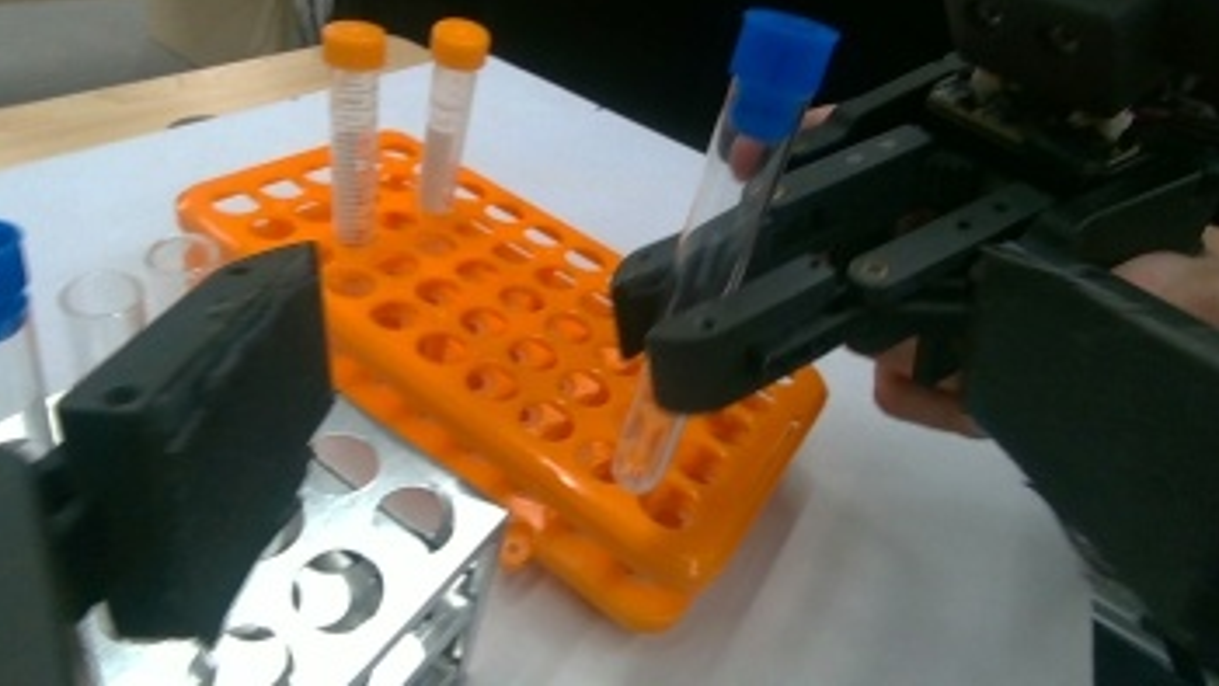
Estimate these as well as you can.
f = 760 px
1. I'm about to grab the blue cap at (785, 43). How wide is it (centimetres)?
about 1.6 cm
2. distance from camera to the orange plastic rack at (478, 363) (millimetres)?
about 254 mm
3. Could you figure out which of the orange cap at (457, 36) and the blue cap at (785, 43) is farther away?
the orange cap
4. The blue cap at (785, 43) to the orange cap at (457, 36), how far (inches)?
about 6.9 in
